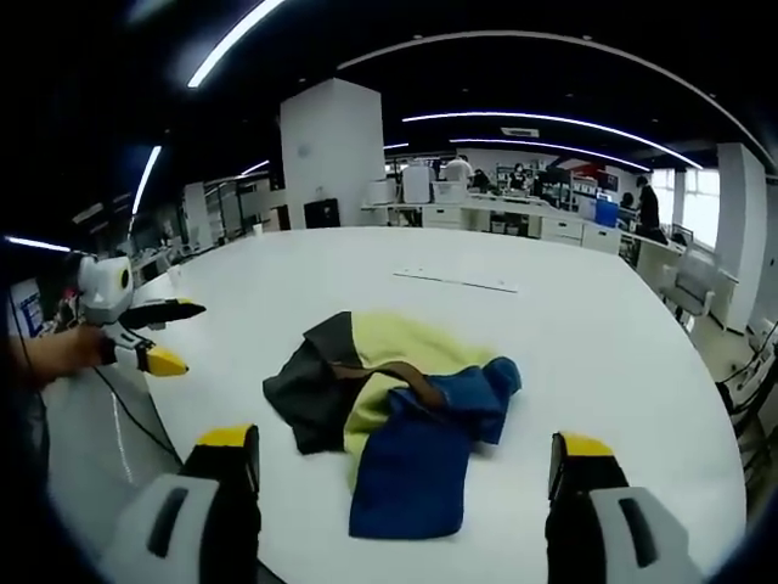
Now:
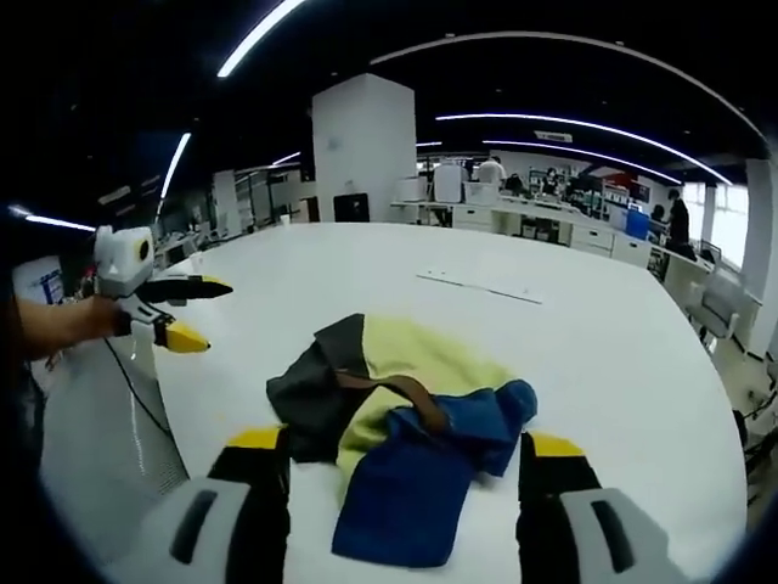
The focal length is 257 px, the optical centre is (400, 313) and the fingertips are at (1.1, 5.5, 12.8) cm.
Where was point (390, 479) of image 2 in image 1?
[397, 457]
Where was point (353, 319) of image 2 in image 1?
[340, 317]
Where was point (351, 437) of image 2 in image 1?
[356, 420]
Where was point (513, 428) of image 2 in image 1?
[503, 400]
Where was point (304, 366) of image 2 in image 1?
[298, 364]
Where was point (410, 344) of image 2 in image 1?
[398, 335]
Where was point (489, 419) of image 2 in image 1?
[480, 393]
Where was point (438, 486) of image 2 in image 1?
[441, 457]
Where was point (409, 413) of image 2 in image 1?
[407, 392]
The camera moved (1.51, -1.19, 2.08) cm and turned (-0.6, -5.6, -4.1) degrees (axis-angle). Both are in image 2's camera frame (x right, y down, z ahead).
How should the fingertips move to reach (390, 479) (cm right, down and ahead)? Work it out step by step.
Match in image 1: (397, 457)
Lens distortion: too large to triangulate
Depth ~ 15.5 cm
Right of the camera ~ -0.7 cm
Down from the camera ~ 11.8 cm
Offset = (right, down, depth) - fingertips = (-0.7, 11.8, 15.5) - (1.1, 5.5, 12.8) = (-1.8, 6.3, 2.7) cm
Is that point where the fingertips would close? no
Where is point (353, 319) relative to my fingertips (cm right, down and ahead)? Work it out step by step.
Match in image 1: (340, 317)
Lens distortion: small
With the camera's turn undone = (340, 317) rotated by (0.6, 5.6, 4.1) degrees = (366, 311)
Shift in x = 366 - 353 = 13 px
Pixels from centre = 366 - 400 = -34 px
Depth = (focal length * move right - pixels from centre * move ahead) / shift = (257 * 1.51 - (-34) * 2.08) / 13 = (388.07 - (-70.72)) / 13 = 458.79 / 13 = 35.3 cm
Right of the camera = (x - centre x) * depth / focal length = (353 - 400) * 35.3 / 257 = -6.5 cm
Down from the camera = (y - centre y) * depth / focal length = (319 - 313) * 35.3 / 257 = 0.8 cm
Offset = (right, down, depth) - fingertips = (-6.5, 0.8, 35.3) - (1.1, 5.5, 12.8) = (-7.6, -4.7, 22.5) cm
Is that point where the fingertips would close? no
